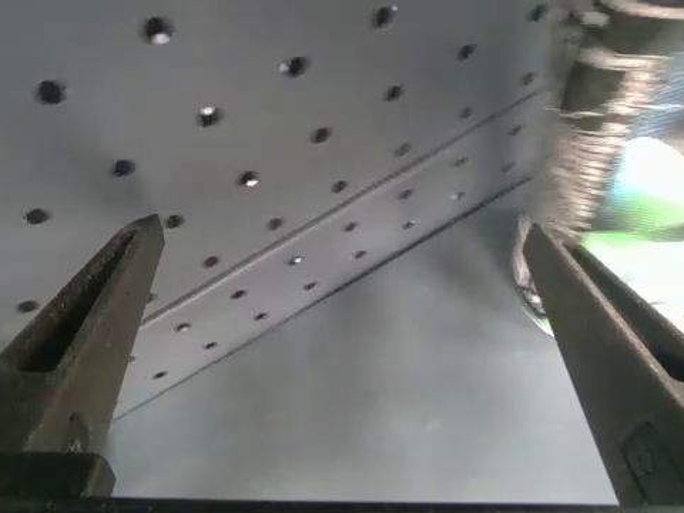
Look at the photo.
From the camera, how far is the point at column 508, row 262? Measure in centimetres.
It's 20.2 cm away.
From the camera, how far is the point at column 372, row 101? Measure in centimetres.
It's 13.6 cm away.
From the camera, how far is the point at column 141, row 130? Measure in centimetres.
It's 10.6 cm away.
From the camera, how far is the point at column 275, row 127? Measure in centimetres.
It's 12.5 cm away.
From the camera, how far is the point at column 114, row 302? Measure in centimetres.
It's 9.4 cm away.
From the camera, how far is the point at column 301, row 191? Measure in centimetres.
It's 14.9 cm away.
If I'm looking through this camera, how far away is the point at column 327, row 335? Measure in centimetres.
Looks like 19.9 cm.
